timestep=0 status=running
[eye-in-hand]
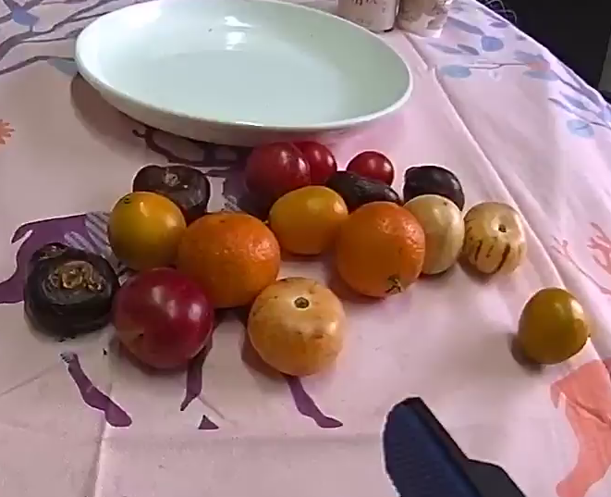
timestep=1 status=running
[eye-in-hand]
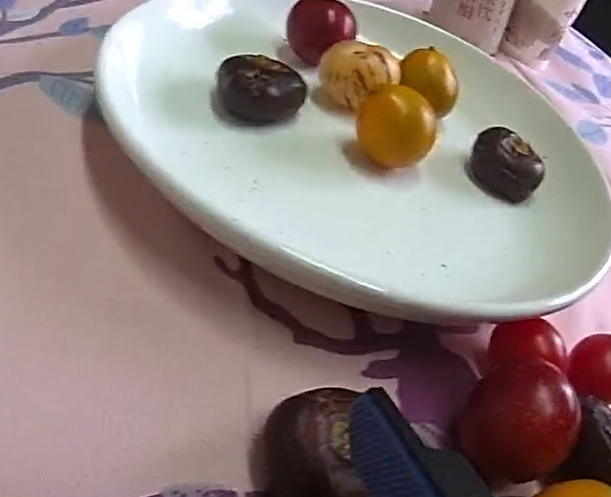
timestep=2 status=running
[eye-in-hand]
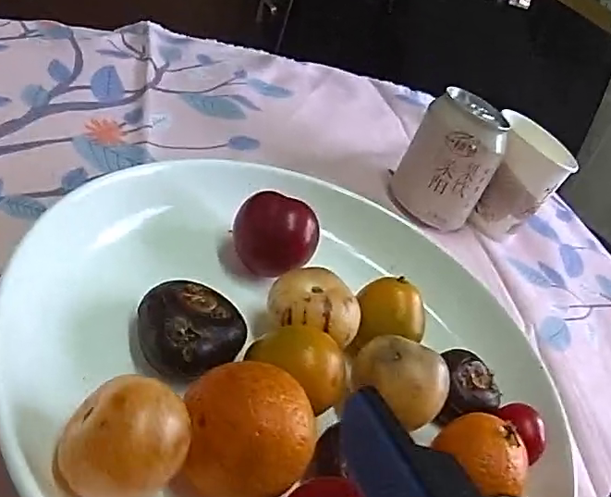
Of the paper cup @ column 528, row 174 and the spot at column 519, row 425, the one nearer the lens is the spot at column 519, row 425.
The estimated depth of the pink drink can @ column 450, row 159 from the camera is 38.2cm.
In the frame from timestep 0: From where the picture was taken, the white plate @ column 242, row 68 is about 44.7cm away.
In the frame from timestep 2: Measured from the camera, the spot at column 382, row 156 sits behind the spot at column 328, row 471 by 28.1cm.
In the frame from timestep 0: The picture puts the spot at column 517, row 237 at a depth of 30.4cm.
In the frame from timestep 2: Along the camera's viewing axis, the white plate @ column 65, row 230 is 21.1cm out.
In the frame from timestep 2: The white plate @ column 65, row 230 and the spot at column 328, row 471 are 13.7cm apart.
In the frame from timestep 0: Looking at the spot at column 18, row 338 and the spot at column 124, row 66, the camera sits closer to the spot at column 18, row 338.
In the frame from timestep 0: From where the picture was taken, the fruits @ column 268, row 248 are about 25.1cm away.
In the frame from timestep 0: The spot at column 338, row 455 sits 21.5cm from the camera.
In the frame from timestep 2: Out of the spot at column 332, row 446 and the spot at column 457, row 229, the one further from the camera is the spot at column 457, row 229.
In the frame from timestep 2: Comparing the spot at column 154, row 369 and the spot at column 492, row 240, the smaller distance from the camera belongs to the spot at column 154, row 369.
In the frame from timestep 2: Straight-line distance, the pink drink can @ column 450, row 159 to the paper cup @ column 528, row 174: 7.0cm.
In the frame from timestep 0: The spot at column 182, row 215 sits 26.5cm from the camera.
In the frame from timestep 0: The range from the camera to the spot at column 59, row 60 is 42.3cm.
